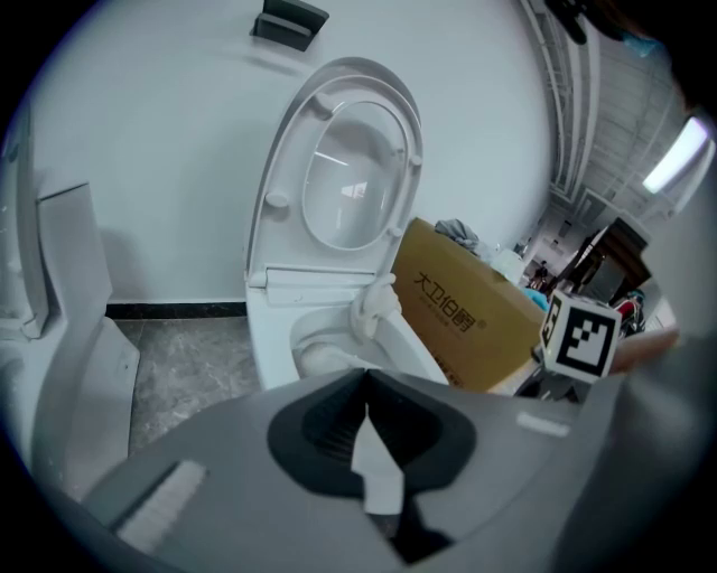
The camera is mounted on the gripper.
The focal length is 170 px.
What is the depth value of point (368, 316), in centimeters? About 38.0 cm
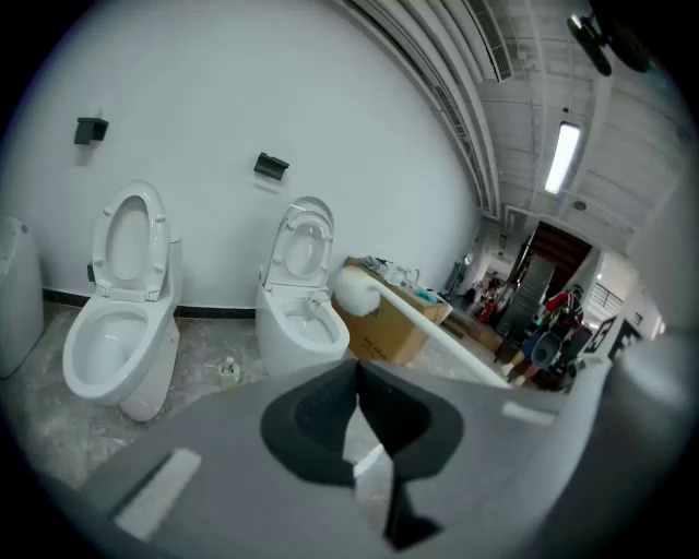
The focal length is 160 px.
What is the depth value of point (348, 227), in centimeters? About 135.4 cm
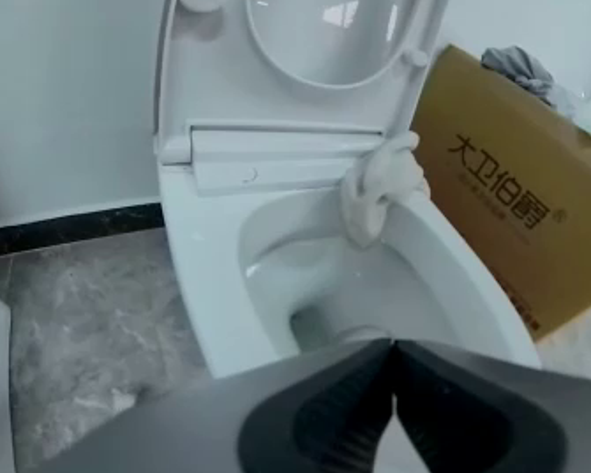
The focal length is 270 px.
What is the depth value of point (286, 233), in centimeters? About 39.7 cm
